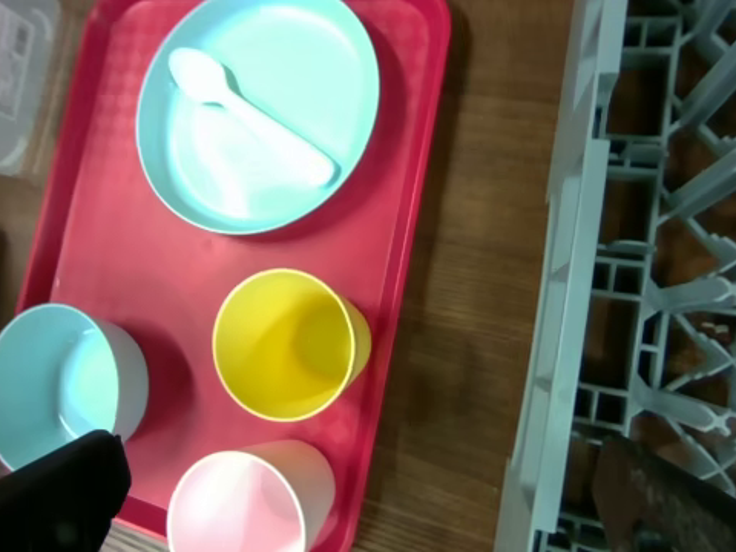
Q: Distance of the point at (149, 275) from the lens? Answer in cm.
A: 37.1cm
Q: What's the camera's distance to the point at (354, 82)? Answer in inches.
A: 13.4in
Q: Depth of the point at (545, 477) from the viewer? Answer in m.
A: 0.199m
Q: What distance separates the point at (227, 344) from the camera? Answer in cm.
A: 26.3cm
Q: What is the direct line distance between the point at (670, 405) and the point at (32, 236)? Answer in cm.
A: 46.5cm
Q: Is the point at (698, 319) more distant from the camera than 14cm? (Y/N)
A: Y
